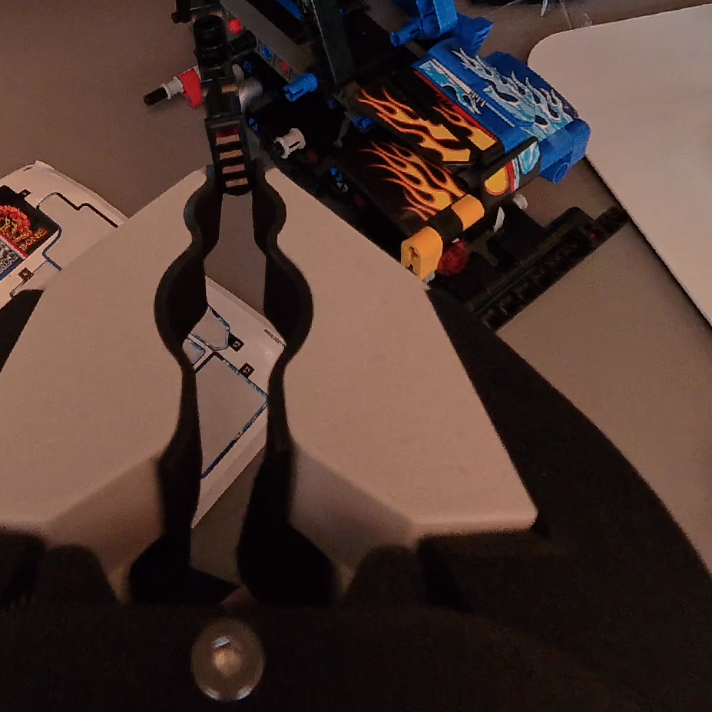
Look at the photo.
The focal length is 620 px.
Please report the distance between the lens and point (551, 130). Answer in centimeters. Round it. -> Depth: 19cm.
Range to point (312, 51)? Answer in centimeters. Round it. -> The depth is 16cm.
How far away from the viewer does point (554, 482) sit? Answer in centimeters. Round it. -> Roughly 8cm.
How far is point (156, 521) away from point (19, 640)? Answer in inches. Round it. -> It's about 1in.
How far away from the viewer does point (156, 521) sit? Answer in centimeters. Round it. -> Approximately 7cm.
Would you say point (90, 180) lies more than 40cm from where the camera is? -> No
